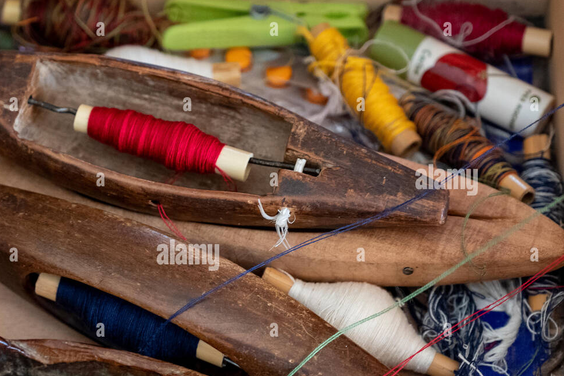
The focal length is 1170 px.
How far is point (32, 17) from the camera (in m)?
0.54
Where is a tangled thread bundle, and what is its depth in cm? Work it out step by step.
Position in the image: (82, 19)
Edges: (23, 14), (150, 25)
Span in the image = √((150 - 23)² + (25 - 14)²) = 127 px
Actual span ≈ 5.8 cm
Distance from the camera = focal length · actual span / span in the image = 1170 · 5.8 / 127 = 53.4 cm
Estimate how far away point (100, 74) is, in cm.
49.3
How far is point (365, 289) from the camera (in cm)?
46.4
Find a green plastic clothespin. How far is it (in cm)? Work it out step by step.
Position in the image: (255, 22)
Edges: (165, 30), (365, 17)
Span in the image = √((365 - 165)² + (30 - 17)²) = 200 px
Actual span ≈ 9.3 cm
Distance from the camera = focal length · actual span / span in the image = 1170 · 9.3 / 200 = 54.4 cm
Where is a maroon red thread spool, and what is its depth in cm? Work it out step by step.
Position in the image: (163, 141)
Edges: (76, 114), (249, 168)
Span in the image = √((249 - 76)² + (168 - 114)²) = 181 px
Actual span ≈ 7.3 cm
Distance from the camera = focal length · actual span / span in the image = 1170 · 7.3 / 181 = 47.2 cm
